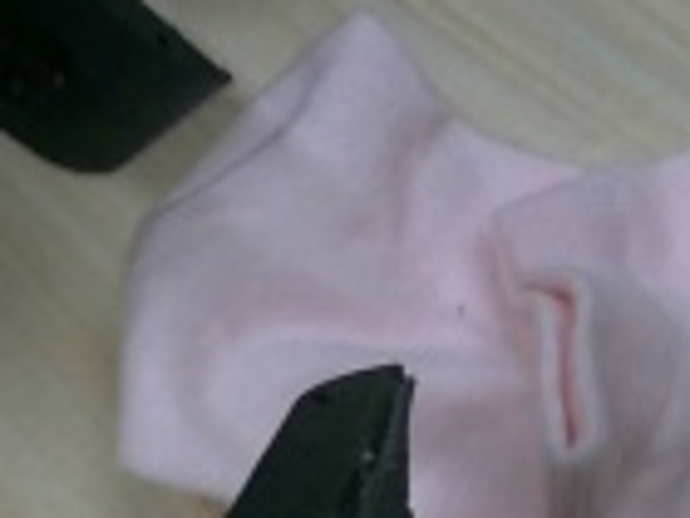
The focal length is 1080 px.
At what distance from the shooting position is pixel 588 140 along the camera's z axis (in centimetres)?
18.5

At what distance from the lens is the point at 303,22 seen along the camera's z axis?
208 mm

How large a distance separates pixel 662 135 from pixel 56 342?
106mm

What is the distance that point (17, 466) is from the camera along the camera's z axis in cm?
16.6

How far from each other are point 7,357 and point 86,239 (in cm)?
2.4

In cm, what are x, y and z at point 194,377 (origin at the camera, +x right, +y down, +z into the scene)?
(-2.0, 1.7, 15.3)

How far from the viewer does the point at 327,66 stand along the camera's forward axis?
18.5cm

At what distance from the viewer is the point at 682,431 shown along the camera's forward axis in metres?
0.151

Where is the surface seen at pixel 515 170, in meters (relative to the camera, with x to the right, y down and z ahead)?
(0.029, -0.015, 0.183)

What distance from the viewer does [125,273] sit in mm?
182

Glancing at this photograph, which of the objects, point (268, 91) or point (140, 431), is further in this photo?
point (268, 91)

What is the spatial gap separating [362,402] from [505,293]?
7.6cm

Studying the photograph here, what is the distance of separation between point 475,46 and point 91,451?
0.319 feet

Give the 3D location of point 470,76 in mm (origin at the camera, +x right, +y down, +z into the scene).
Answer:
(23, -32, 196)

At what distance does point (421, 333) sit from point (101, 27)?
0.062m

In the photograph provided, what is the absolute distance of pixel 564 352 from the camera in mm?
150

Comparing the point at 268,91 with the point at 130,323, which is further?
the point at 268,91

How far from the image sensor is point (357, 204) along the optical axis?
175 mm

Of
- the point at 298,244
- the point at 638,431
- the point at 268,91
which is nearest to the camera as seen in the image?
the point at 638,431

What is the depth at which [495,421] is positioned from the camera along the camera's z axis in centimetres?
15.4

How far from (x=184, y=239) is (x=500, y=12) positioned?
7.8cm

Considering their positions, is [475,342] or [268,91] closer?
[475,342]

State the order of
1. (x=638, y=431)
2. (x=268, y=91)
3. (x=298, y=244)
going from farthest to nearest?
(x=268, y=91), (x=298, y=244), (x=638, y=431)
